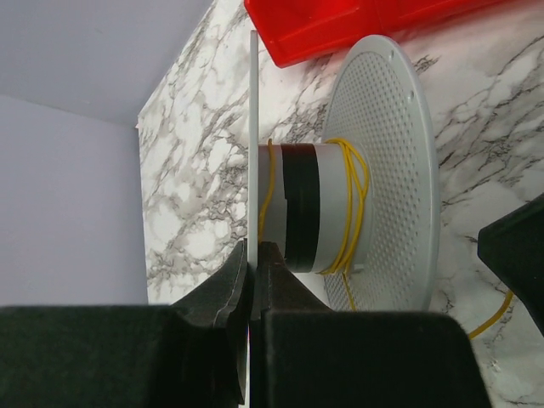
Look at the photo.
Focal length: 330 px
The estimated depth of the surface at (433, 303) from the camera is 23.1 cm.
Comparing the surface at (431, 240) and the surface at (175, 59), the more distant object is the surface at (175, 59).
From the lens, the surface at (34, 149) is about 61.0 cm away.
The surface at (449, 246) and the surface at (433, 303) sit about 4.2 cm from each other.
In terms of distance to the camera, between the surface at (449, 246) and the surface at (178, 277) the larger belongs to the surface at (178, 277).
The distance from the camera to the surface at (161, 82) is 64.1 cm.
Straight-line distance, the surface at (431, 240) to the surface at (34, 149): 71.2 cm.
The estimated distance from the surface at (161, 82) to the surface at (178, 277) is 38.1 cm.
